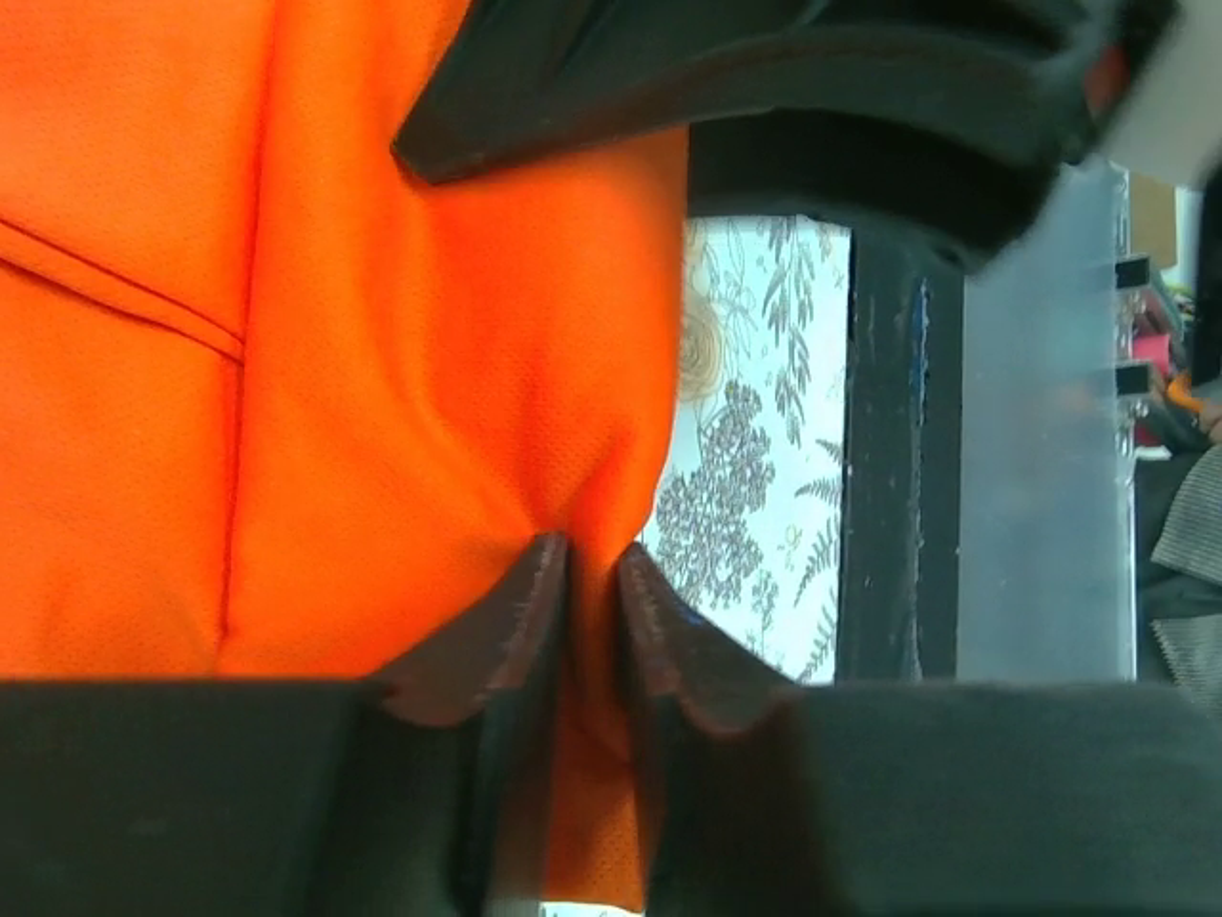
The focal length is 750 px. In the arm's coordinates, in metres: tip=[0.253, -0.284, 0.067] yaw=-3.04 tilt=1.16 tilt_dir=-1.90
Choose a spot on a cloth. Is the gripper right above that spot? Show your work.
Cloth: at (308, 386)
Going straight down, the gripper lands at: (459, 553)
Gap right in the image ≈ -0.046 m
Gap up in the image ≈ 0.032 m
Image right, in the arm's axes = (cos(yaw), sin(yaw)) = (cos(-3.04), sin(-3.04)) = (-0.995, -0.101)
Image up, in the arm's axes = (-sin(yaw), cos(yaw)) = (0.101, -0.995)
Move = gap right · image right + gap up · image up = -0.046 · (-0.995, -0.101) + 0.032 · (0.101, -0.995) = (0.049, -0.027) m
Goal = tip + move = (0.253, -0.284) + (0.049, -0.027) = (0.302, -0.311) m
Distance to move = √(0.049² + (-0.027)²) = 0.056 m
Lined up (within 0.02 m)? 0.056 ≥ 0.02, so no
